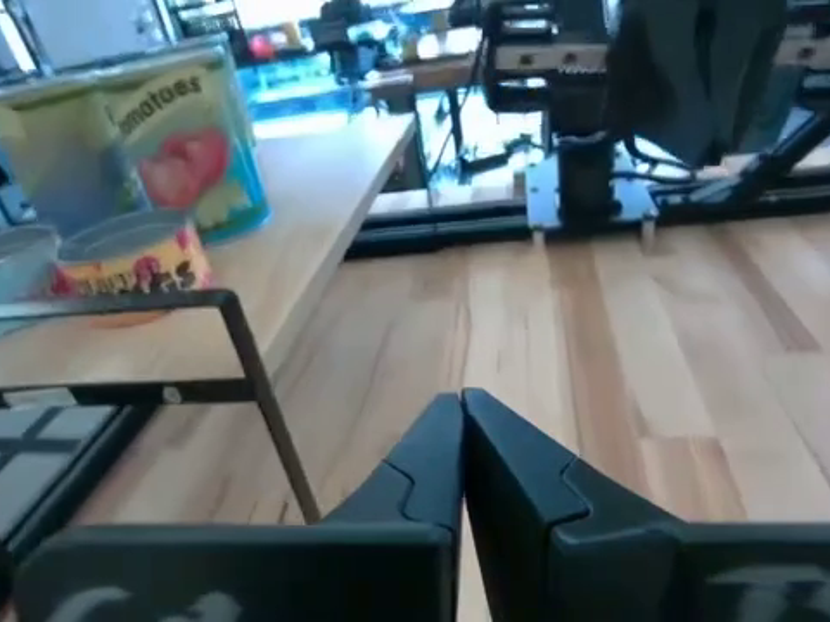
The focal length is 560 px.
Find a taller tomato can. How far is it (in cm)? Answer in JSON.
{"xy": [175, 118], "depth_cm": 28.3}
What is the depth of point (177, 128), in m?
0.28
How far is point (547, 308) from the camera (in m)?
0.47
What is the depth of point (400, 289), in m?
0.55
